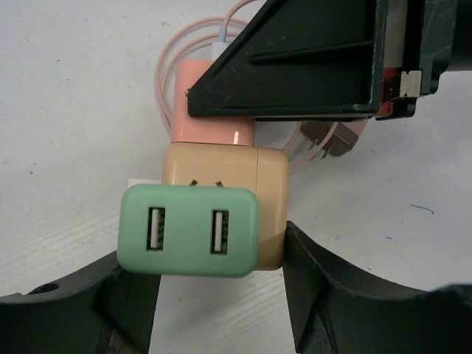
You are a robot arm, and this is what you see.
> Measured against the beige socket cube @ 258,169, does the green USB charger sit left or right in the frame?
Left.
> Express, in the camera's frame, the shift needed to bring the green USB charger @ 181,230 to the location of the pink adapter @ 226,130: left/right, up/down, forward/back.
Right: 1.0 cm, up: 3.7 cm, forward: 5.4 cm.
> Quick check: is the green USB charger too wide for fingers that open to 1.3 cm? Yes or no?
Yes.
